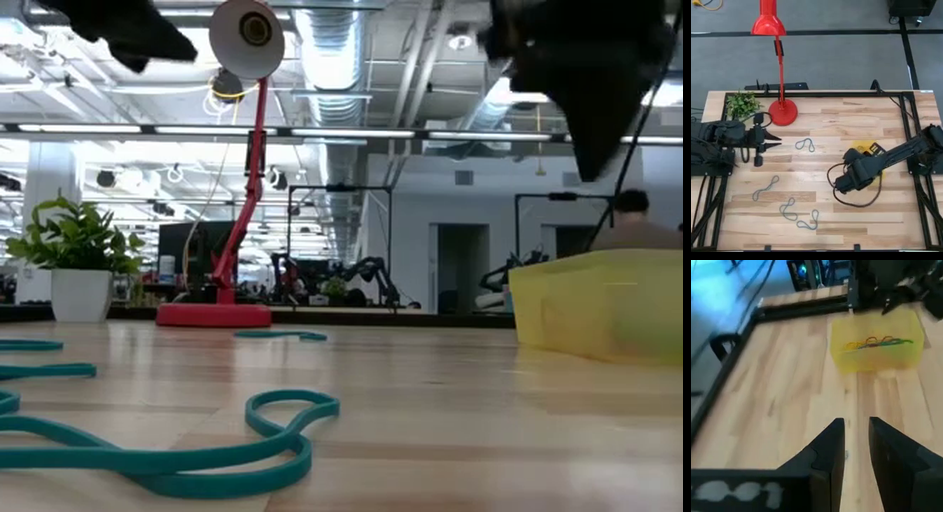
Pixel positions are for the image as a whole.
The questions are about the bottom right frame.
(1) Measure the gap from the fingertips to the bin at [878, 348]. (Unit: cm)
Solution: 35.0
